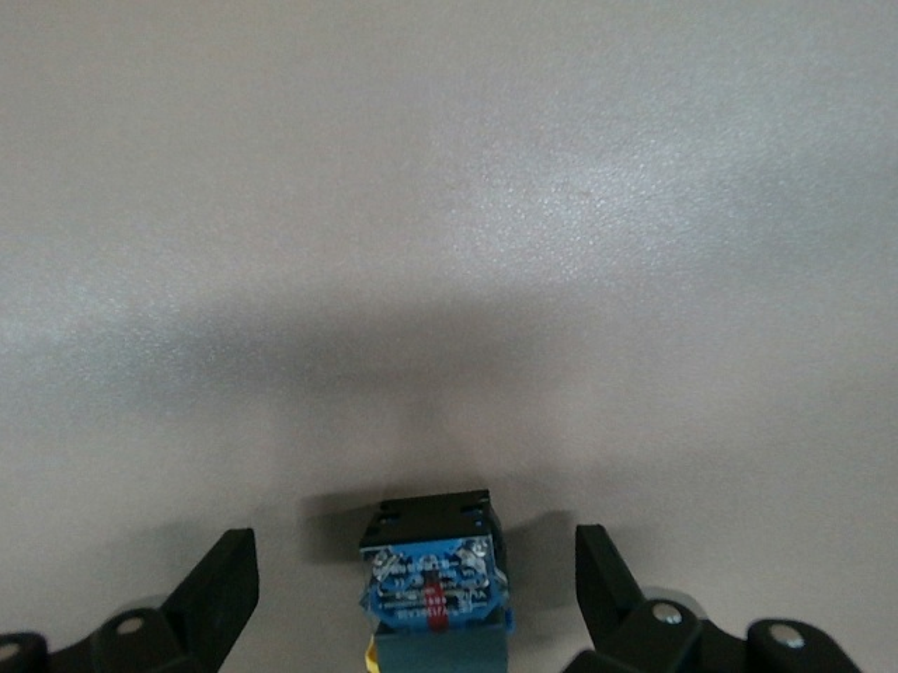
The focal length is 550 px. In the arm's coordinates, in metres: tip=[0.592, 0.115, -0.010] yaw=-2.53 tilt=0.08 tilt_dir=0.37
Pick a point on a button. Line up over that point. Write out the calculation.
Button: at (428, 568)
Going straight down, the gripper lands at: (416, 536)
Error right in the picture ≈ 0.007 m
Error up in the picture ≈ 0.006 m (as if seen from straight overhead; perspective puts the point's pixel below the landing spot)
Picture right, in the arm's axes = (cos(yaw), sin(yaw)) = (cos(-2.53), sin(-2.53)) = (-0.819, -0.574)
Picture up, in the arm's axes = (-sin(yaw), cos(yaw)) = (0.574, -0.819)
Move = error right · picture right + error up · picture up = 0.007 · (-0.819, -0.574) + 0.006 · (0.574, -0.819) = (-0.002, -0.009) m
New position = tip + move = (0.592, 0.115) + (-0.002, -0.009) = (0.590, 0.106) m
Length of the move = √((-0.002)² + (-0.009)²) = 0.009 m
Lined up already (within 0.02 m)? 0.009 < 0.02, so yes
